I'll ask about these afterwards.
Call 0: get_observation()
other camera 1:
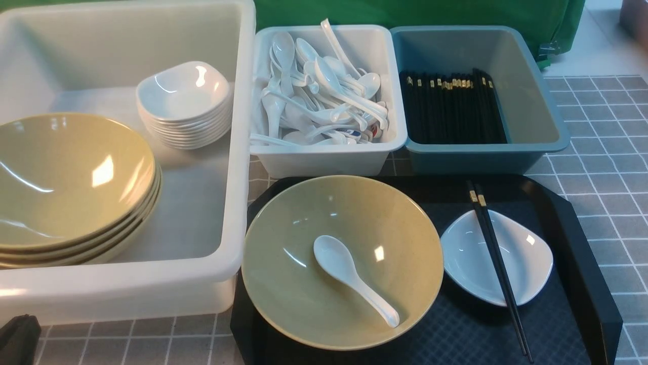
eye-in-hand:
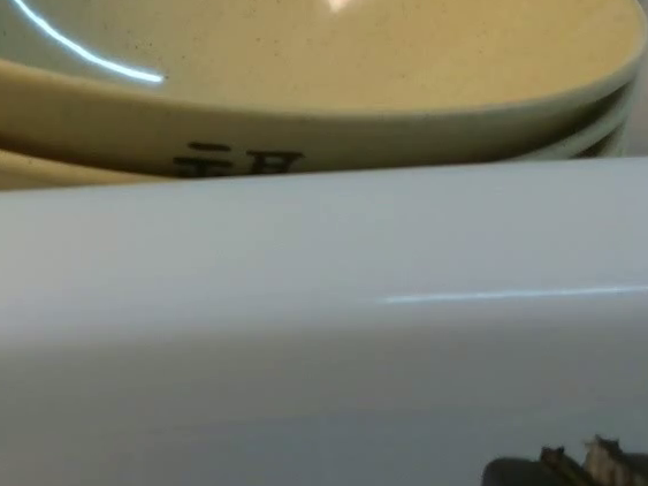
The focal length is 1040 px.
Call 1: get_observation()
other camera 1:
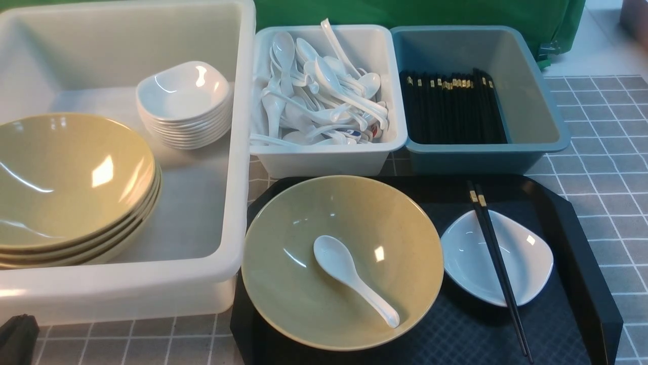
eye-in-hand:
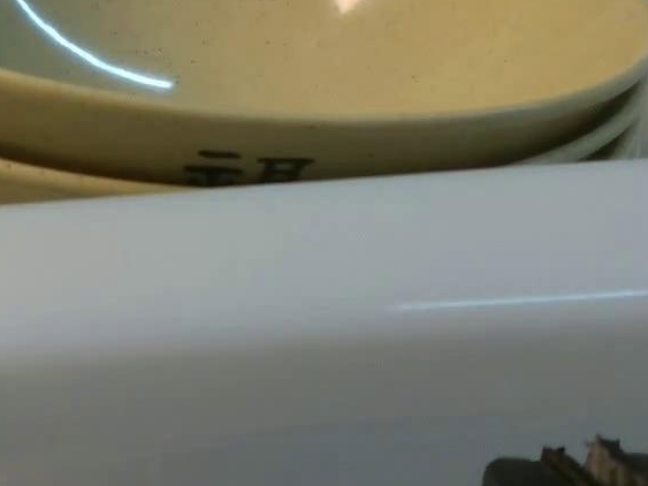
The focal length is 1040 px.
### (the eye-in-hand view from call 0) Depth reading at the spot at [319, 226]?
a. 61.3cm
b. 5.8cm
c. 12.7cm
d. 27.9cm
c

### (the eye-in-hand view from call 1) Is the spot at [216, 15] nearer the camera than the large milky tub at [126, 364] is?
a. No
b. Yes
a

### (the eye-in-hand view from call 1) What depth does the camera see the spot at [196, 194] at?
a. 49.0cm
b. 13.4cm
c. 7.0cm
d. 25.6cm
b

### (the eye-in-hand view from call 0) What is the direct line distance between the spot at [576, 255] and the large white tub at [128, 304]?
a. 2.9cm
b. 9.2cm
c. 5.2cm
c

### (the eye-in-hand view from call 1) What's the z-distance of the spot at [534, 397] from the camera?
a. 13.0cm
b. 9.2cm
a

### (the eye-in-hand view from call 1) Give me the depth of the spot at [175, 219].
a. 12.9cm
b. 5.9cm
a

